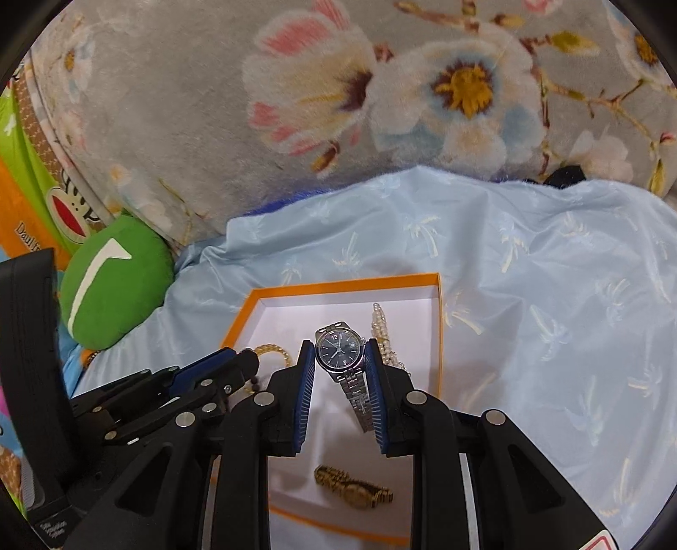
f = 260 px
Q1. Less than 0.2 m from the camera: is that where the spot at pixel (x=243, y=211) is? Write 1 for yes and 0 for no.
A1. 0

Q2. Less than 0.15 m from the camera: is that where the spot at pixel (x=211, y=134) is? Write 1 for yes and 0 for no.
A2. 0

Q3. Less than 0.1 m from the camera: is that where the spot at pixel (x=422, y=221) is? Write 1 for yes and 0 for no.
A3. 0

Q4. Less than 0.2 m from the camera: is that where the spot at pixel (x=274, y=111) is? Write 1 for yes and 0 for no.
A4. 0

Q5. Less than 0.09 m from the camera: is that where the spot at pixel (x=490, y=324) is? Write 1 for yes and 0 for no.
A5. 0

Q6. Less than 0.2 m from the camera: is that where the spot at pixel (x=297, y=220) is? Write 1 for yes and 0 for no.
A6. 0

